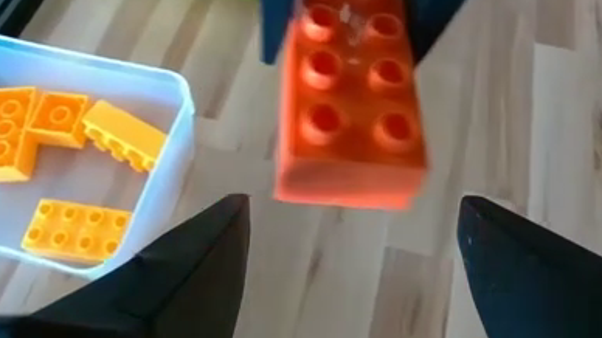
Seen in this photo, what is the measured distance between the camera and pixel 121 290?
2.61 inches

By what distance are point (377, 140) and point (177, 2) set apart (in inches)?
13.95

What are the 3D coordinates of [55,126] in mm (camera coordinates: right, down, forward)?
(-166, -29, 344)

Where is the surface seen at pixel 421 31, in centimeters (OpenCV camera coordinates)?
(3.3, -3.8, 13.6)

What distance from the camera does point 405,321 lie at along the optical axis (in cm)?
30.1

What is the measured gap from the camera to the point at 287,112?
0.111 meters

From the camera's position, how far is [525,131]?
1.159ft

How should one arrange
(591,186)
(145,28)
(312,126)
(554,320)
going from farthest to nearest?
(145,28) > (591,186) > (312,126) > (554,320)

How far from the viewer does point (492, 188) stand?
335 millimetres

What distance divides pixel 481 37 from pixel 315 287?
0.237 meters

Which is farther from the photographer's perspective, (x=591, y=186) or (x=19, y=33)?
(x=19, y=33)

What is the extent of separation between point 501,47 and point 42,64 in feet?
1.095

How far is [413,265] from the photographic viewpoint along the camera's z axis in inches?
12.40

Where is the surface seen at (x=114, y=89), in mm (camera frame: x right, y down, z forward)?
(-123, -53, 334)

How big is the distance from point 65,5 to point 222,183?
21.8 cm

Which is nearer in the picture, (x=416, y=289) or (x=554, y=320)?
(x=554, y=320)

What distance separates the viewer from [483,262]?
94 mm

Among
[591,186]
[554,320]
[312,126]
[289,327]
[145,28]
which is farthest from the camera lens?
[145,28]

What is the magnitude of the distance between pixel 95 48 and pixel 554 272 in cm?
39.6

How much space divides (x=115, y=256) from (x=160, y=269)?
203 mm

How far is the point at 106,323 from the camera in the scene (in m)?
0.059

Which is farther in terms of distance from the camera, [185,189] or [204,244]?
[185,189]

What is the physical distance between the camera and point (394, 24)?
12.8cm
